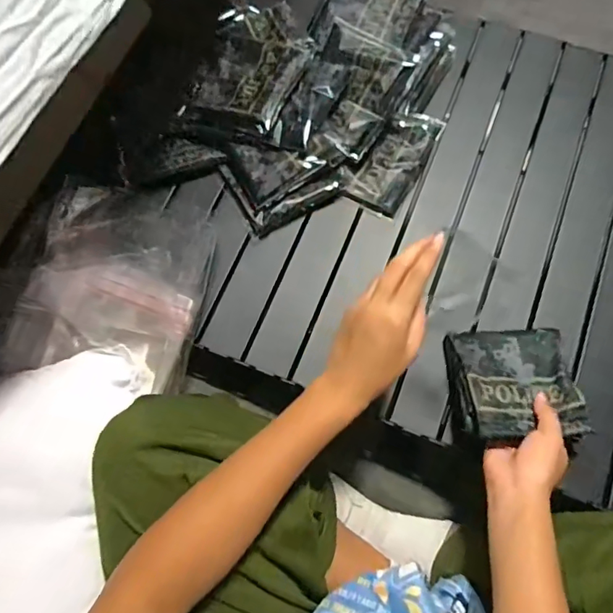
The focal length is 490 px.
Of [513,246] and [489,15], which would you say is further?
[489,15]

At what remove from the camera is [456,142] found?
656 mm

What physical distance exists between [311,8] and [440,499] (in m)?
0.731

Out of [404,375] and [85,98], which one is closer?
[404,375]

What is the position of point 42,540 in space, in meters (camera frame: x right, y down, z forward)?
(-0.240, 0.213, 0.448)

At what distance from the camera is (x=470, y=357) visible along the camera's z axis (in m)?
0.527

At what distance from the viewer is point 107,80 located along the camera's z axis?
2.209 feet

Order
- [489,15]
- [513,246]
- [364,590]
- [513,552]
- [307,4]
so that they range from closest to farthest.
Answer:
[513,552], [364,590], [513,246], [307,4], [489,15]

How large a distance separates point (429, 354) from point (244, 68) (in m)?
0.424

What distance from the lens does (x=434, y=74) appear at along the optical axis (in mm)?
644

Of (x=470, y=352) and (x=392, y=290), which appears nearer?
(x=392, y=290)

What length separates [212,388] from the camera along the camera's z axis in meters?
0.595

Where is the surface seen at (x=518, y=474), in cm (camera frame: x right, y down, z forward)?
(19.1, 15.1, 44.4)

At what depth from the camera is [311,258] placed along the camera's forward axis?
60.2 centimetres

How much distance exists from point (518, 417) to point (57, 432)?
0.451 metres

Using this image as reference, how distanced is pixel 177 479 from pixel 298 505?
0.357 feet

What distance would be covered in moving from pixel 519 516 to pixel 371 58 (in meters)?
0.527

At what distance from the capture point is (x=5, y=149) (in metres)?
0.352

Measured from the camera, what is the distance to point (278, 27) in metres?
0.672

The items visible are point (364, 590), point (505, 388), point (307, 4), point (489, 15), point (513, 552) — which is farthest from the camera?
point (489, 15)

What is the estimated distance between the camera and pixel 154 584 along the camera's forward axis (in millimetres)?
341

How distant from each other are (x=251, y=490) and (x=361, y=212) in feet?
1.227

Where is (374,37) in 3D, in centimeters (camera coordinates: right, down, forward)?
(8.6, -33.9, 62.0)
